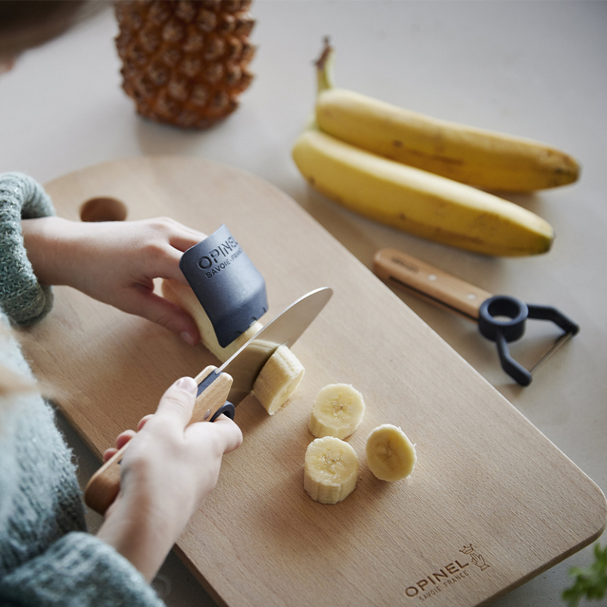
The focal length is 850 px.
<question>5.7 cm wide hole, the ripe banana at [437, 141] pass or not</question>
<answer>Yes</answer>
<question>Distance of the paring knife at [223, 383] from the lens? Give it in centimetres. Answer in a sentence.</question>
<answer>It's 41.0 cm away.</answer>
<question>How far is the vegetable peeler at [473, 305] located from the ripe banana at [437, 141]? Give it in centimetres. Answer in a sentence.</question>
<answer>The distance is about 12.7 cm.</answer>
